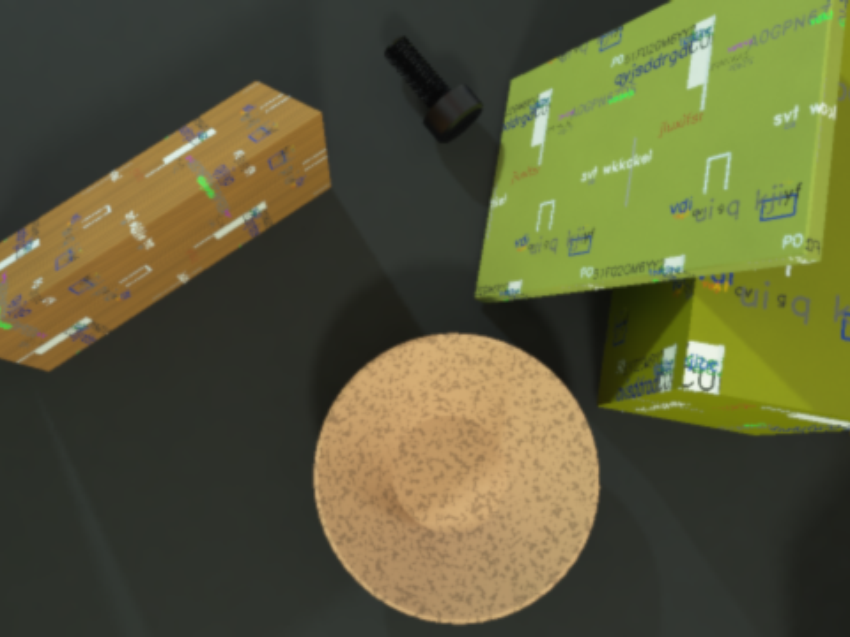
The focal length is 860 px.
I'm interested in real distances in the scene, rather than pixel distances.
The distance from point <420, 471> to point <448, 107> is 116 mm.
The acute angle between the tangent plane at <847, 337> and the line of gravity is 90 deg.
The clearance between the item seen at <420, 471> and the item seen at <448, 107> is 67 mm.
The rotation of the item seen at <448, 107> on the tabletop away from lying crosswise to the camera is 51 deg.
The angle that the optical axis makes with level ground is 80 deg.
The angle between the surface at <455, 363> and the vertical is 46 deg.
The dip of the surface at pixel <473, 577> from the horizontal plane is 43 deg.
